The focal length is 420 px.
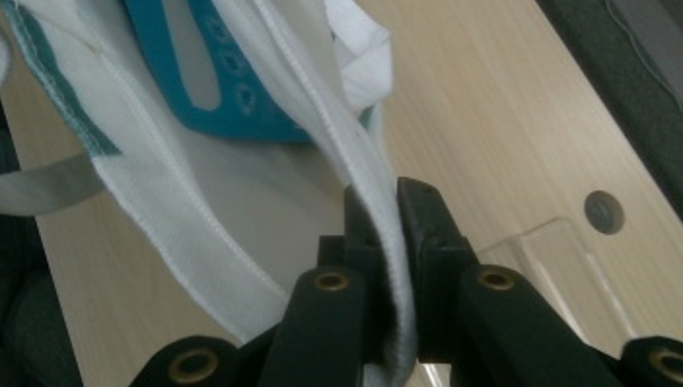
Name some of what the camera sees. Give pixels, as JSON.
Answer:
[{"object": "bag", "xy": [228, 96]}]

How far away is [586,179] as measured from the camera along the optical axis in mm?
463

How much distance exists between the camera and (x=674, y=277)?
17.54 inches

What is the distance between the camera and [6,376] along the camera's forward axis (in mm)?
353

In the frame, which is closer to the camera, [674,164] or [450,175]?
[450,175]

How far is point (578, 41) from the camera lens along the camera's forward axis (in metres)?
1.377

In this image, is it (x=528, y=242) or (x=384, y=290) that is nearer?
(x=384, y=290)

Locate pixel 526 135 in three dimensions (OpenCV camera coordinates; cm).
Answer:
(20.7, -6.6, 46.8)

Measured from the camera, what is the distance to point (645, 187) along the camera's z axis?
473mm

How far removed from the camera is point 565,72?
1.647 feet

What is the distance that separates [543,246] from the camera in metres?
0.431

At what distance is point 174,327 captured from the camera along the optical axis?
1.168ft

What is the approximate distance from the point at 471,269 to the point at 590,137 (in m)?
0.493

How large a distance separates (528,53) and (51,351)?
58.9cm

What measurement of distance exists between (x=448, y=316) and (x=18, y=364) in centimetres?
43.2

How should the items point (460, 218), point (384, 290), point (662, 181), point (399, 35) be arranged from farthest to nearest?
1. point (662, 181)
2. point (399, 35)
3. point (460, 218)
4. point (384, 290)

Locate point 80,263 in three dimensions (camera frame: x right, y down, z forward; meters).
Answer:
(-0.219, 0.059, 0.359)

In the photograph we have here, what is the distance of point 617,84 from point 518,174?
3.927ft
